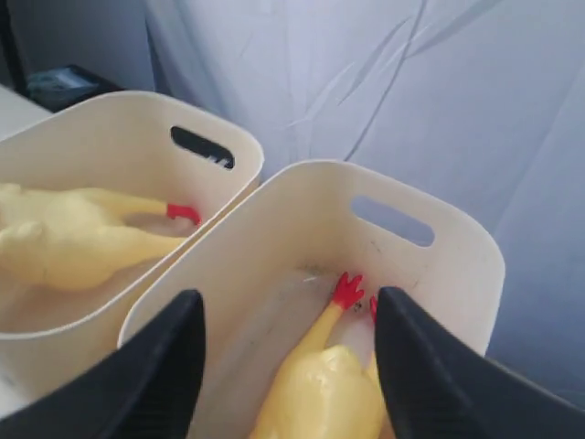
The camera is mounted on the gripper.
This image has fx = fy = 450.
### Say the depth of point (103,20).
88.1 cm

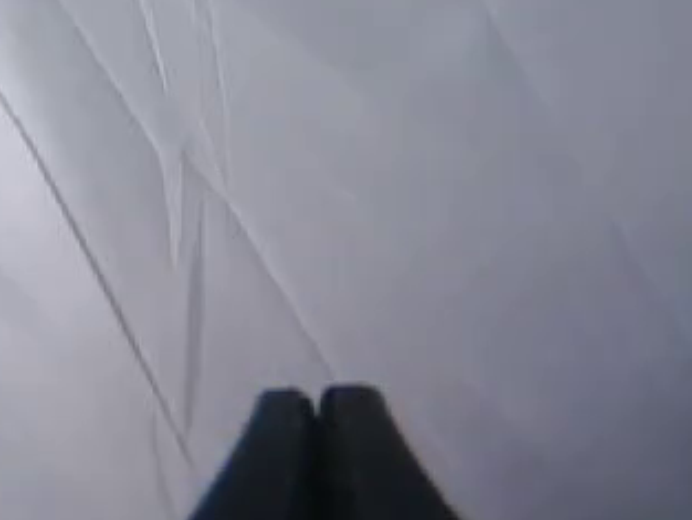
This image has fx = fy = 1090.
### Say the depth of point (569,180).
76.5 cm

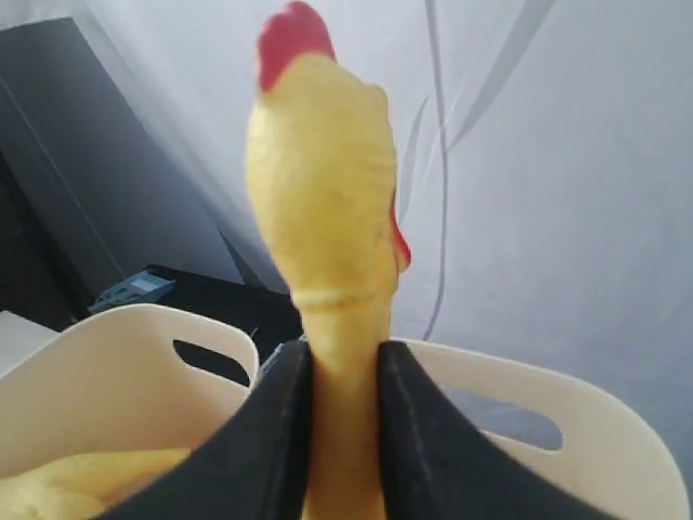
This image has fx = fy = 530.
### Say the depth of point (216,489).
6.5 cm

